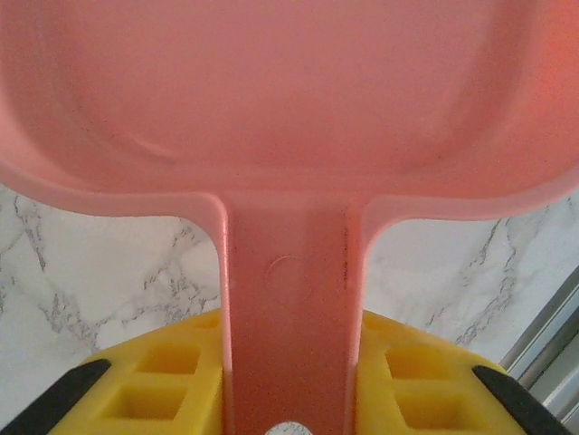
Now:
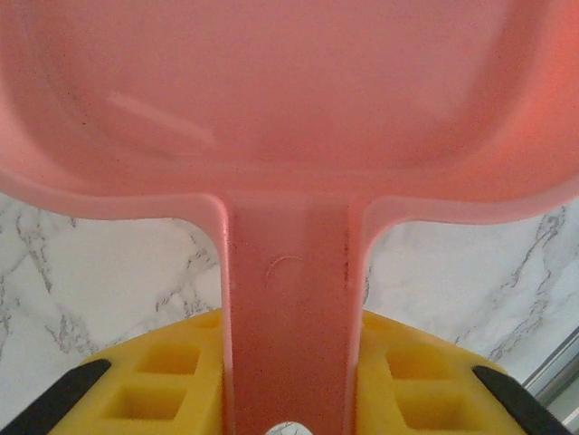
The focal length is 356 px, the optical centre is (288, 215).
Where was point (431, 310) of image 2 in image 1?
[406, 287]
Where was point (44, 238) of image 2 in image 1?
[40, 217]
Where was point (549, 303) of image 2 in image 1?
[517, 280]
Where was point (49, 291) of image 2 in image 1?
[43, 269]
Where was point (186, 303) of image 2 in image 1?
[173, 280]
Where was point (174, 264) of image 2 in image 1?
[161, 242]
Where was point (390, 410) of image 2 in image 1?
on the gripper
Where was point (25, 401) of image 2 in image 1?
[17, 383]
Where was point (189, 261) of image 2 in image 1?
[175, 239]
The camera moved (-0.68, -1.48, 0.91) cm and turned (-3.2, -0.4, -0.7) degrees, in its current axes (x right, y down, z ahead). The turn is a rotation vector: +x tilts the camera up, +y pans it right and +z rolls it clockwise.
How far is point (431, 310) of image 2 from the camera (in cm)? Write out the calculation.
Same point in image 1: (406, 287)
Lens distortion: small
Without the rotation = (406, 287) rotated by (3.2, 0.4, 0.7) degrees = (407, 268)
Shift in y = 268 - 310 = -42 px
Pixels from centre = 268 - 215 = 53 px
Depth = (focal length * move down - pixels from centre * move ahead) / shift = (356 * (-1.48) - 53 * 0.91) / (-42) = (-526.88 - 48.23) / (-42) = -575.11 / (-42) = 13.7 cm
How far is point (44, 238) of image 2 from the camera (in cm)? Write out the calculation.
Same point in image 1: (40, 217)
Lens distortion: small
Without the rotation = (40, 217) rotated by (3.2, 0.4, 0.7) degrees = (43, 194)
Shift in y = 194 - 238 = -44 px
Pixels from centre = 194 - 215 = -21 px
Depth = (focal length * move down - pixels from centre * move ahead) / shift = (356 * (-1.48) - (-21) * 0.91) / (-44) = (-526.88 - (-19.11)) / (-44) = -507.77 / (-44) = 11.5 cm
